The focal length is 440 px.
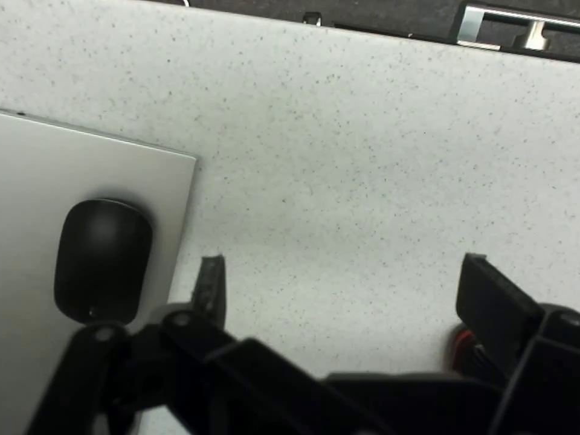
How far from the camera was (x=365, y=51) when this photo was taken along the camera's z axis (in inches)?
12.03

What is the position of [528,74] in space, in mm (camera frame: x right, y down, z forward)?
(166, -101, 326)

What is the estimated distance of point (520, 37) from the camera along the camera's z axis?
604 millimetres

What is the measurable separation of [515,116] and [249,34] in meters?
0.202

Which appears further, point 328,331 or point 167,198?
point 328,331

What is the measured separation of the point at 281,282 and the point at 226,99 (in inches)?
6.28

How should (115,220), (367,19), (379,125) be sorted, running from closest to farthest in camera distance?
(115,220) → (379,125) → (367,19)

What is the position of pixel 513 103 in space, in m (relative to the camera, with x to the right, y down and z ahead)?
(0.160, -0.082, 0.334)

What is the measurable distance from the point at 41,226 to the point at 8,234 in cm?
2.7

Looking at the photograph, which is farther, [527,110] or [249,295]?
[249,295]

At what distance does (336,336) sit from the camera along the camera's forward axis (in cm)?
41.1

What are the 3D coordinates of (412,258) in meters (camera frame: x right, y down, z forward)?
(0.102, 0.035, 0.384)

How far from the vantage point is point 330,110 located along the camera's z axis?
32.0 cm

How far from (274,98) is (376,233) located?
13.9 centimetres

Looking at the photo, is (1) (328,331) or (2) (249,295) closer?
(2) (249,295)

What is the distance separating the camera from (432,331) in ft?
1.381

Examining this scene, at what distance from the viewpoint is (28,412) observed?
39.2 cm

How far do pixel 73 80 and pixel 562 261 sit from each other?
0.418 m

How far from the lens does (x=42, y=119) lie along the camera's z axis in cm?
29.9

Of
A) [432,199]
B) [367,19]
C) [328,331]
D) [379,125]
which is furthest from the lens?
[367,19]

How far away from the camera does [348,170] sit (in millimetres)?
341

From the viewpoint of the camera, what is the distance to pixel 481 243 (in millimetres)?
384

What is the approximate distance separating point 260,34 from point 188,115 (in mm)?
73
